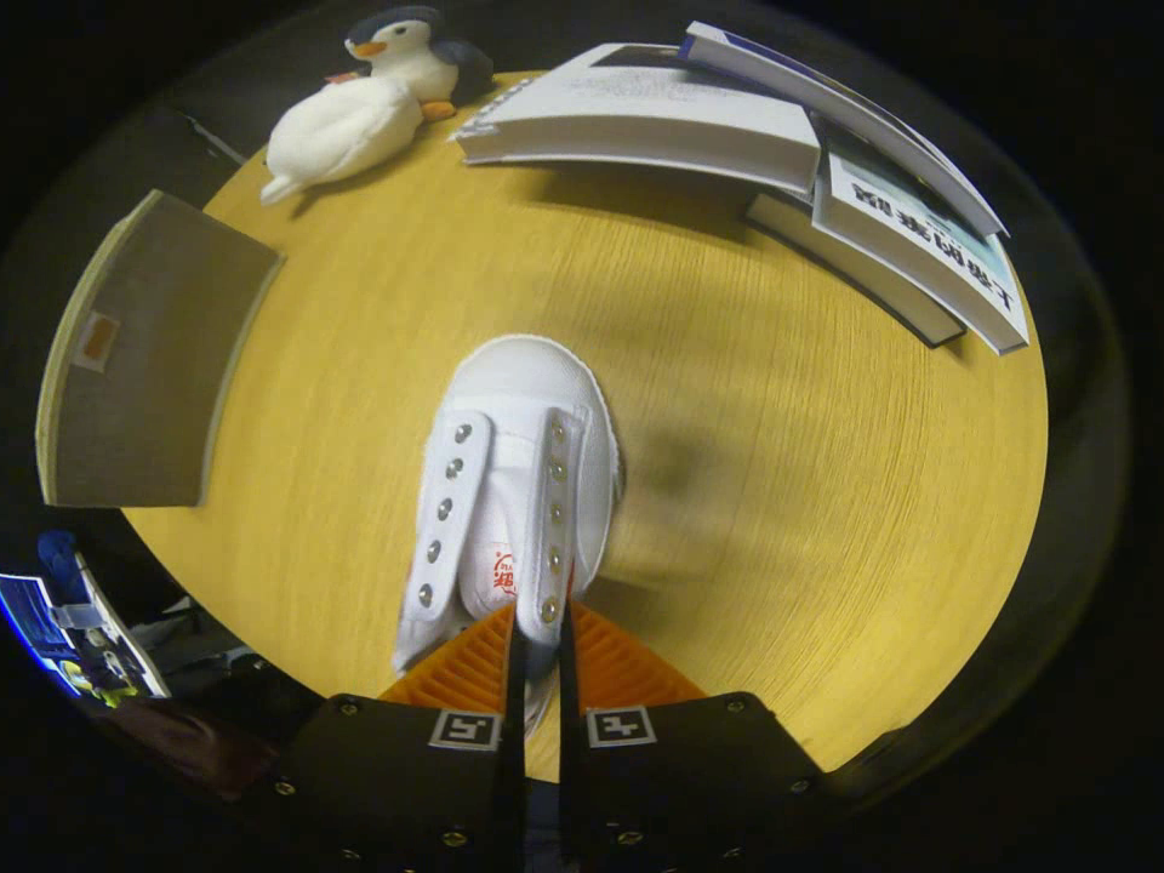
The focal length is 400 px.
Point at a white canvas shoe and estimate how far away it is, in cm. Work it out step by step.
Position in the image: (514, 466)
Endpoints: (419, 497), (609, 527)
Apparent size = sqrt((609 - 419)^2 + (527 - 497)^2) = 192 px
Actual size ≈ 7.9 cm
Distance = focal length * actual size / apparent size = 400 * 7.9 / 192 = 16.5 cm
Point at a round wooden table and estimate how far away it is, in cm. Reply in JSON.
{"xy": [799, 509], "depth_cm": 17.3}
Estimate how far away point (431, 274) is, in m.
0.231
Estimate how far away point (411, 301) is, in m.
0.231
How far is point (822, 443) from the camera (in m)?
0.174
